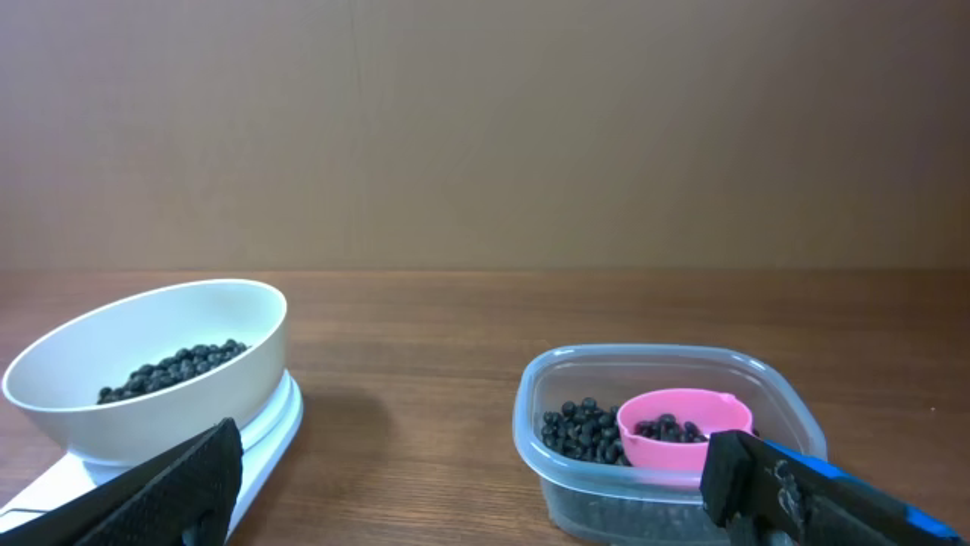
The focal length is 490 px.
How far the fingers are from the bowl at pixel [85, 357]?
(A) 39.1cm
(B) 80.2cm
A

Looking at the image, does the pink scoop sit to the right of the end effector?
(A) Yes
(B) No
A

Distance and direction, both horizontal and vertical, from the gripper's aim to the scale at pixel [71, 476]?
(A) 27.2cm right, 18.7cm up
(B) 27.2cm left, 18.7cm down
(C) 27.2cm left, 18.7cm up
(D) 27.2cm right, 18.7cm down
B

How far forward of the tool tip is the scale, along the tool axis?
(A) 16.4cm
(B) 32.6cm
(C) 64.8cm
(D) 8.2cm
A

